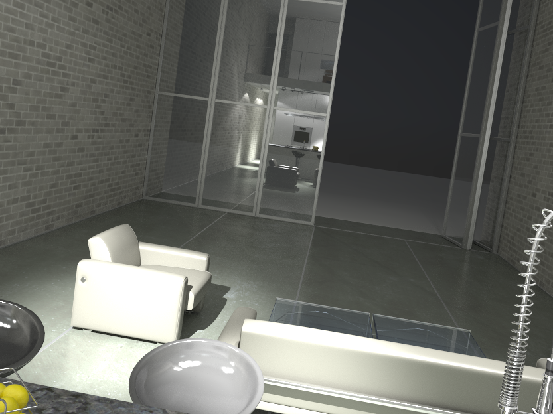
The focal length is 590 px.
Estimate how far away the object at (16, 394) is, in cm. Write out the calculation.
Endpoints: (4, 388), (28, 401)
Physical span ≈ 5.8 cm
Apparent span = sqrt((28 - 4)^2 + (401 - 388)^2) = 27 px
Depth = focal length * physical span / apparent span = 590 * 5.8 / 27 = 126.7 cm
